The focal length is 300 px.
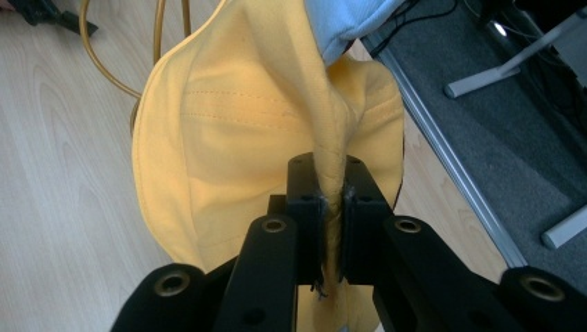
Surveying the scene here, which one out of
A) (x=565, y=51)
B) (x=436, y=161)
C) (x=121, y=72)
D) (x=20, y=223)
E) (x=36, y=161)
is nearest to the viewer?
(x=20, y=223)

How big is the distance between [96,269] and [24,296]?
0.07 metres

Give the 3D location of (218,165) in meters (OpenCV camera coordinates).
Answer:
(-0.039, 0.000, 0.155)

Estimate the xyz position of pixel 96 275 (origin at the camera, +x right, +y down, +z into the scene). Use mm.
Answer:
(-215, 121, 326)

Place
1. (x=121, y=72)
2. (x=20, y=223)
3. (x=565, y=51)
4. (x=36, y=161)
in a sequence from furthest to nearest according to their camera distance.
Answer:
(x=565, y=51) → (x=121, y=72) → (x=36, y=161) → (x=20, y=223)

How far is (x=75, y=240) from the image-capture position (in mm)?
332

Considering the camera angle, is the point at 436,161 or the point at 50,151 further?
the point at 436,161

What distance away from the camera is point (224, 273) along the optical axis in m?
0.07

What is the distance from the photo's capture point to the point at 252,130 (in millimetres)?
141

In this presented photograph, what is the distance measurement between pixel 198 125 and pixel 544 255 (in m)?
1.57

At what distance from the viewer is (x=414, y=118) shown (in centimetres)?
130.4

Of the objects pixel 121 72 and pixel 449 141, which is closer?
pixel 121 72

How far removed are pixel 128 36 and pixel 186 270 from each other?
0.47 metres

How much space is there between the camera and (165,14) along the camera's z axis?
0.45 meters

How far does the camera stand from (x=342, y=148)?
0.09 metres

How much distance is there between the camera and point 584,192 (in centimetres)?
138.7

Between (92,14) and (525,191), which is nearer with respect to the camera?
(92,14)

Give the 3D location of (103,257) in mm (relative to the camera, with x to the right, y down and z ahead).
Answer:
(-212, 103, 333)

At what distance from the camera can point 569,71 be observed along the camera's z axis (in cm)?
156.7

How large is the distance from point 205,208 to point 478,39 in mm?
1879

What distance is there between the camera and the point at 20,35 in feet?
1.29

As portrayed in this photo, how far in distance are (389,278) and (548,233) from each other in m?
1.54
